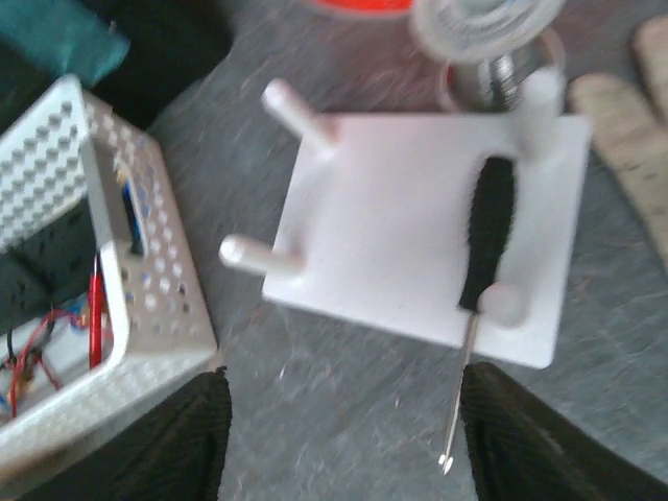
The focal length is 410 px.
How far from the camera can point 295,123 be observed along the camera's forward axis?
216 mm

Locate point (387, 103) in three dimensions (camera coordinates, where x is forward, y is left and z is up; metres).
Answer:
(0.255, -0.036, 0.091)

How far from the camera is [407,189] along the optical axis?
0.22 m

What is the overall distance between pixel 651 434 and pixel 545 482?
14.7 centimetres

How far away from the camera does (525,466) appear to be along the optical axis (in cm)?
7.1

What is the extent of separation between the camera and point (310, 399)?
0.769 ft

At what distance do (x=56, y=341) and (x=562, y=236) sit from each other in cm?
38.1

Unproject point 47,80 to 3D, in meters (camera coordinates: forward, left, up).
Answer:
(0.268, 0.190, 0.112)

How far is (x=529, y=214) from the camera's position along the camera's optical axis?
0.19 m

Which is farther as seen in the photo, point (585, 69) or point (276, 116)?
point (276, 116)

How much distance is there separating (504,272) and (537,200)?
38mm

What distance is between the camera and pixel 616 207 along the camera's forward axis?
18.8cm

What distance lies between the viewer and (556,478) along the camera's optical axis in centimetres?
6.0

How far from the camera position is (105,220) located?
220 millimetres

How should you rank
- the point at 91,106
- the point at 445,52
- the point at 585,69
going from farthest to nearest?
the point at 91,106
the point at 585,69
the point at 445,52

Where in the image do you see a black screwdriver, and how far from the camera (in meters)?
[491, 235], 0.180 meters

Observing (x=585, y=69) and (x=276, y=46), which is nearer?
(x=585, y=69)

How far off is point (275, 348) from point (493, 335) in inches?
5.08
